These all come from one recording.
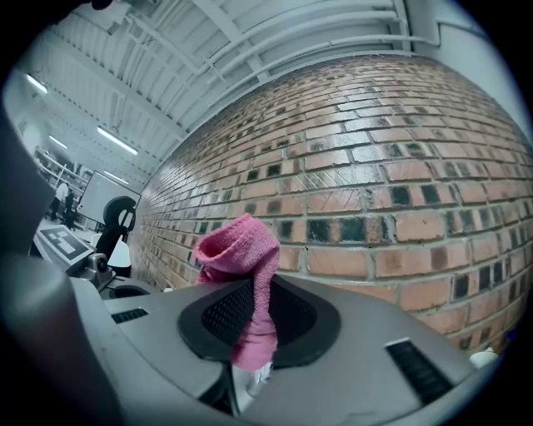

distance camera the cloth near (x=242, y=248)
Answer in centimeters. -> 8.7 centimeters.
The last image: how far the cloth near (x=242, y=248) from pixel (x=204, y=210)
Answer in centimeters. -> 45.3 centimeters.
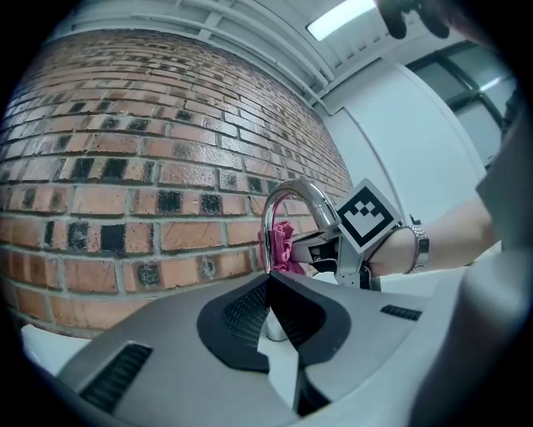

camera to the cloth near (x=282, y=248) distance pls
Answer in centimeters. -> 20.3 centimeters.
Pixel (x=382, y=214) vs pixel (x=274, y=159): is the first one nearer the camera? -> Yes.
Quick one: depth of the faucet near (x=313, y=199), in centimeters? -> 12.0 centimeters.
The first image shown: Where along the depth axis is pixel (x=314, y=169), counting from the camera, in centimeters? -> 29.8 centimeters.
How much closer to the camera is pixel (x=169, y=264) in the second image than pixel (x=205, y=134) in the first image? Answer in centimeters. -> 82.1 centimeters.
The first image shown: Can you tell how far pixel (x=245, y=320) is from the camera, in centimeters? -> 8.5 centimeters.
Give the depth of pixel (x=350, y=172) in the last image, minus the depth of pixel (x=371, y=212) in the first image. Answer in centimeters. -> 110.1 centimeters.
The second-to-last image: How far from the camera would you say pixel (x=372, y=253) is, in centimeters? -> 17.6 centimeters.
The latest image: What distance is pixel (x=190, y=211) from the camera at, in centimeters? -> 21.2 centimeters.
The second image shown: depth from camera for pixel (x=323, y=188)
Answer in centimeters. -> 62.7 centimeters.
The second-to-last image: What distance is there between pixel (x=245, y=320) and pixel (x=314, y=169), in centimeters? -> 32.4 centimeters.
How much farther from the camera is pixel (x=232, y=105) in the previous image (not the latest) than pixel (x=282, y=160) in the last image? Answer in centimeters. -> 53.8 centimeters.
